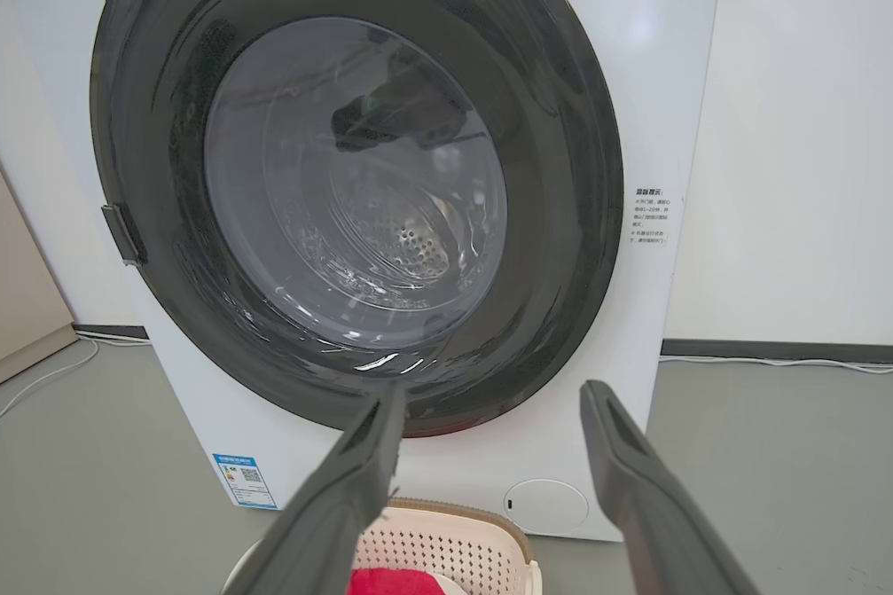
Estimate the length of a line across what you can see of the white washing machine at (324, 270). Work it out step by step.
Physical size ≈ 56.4 cm
Opposite edges: (128, 270), (672, 270)
Size in the image = 672 − 128 = 544 px
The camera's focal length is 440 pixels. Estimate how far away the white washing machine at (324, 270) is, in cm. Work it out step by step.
Distance from the camera = focal length × physical size / size in the image = 440 × 56.4 / 544 = 45.6 cm
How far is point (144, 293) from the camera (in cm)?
48.2
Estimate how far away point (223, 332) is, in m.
0.479
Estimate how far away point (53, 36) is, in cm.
35.5
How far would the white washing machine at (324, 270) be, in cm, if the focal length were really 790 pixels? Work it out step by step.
Distance from the camera = focal length × physical size / size in the image = 790 × 56.4 / 544 = 81.9 cm
